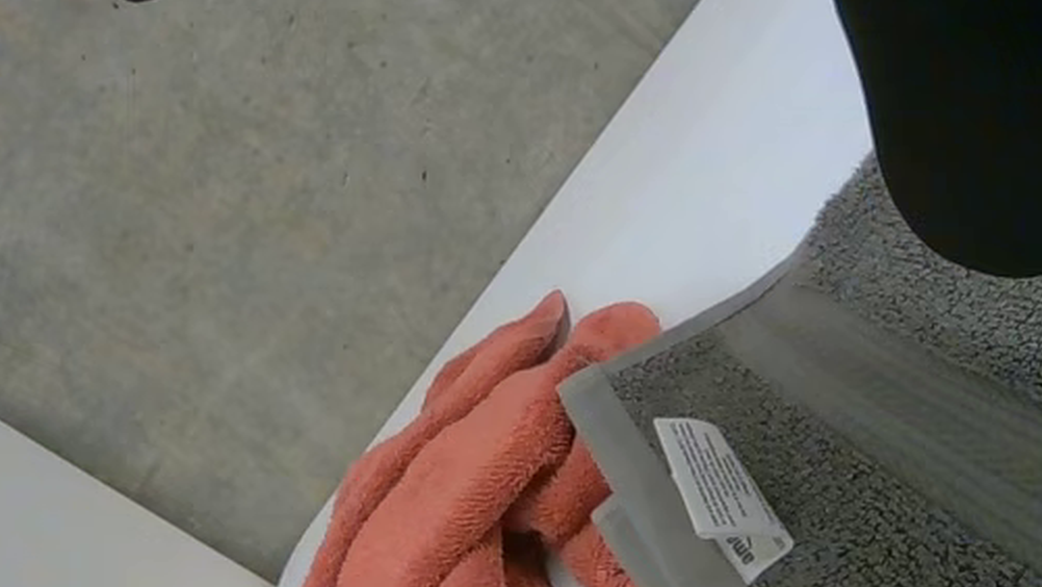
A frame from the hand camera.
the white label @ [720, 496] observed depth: 9.6 inches.
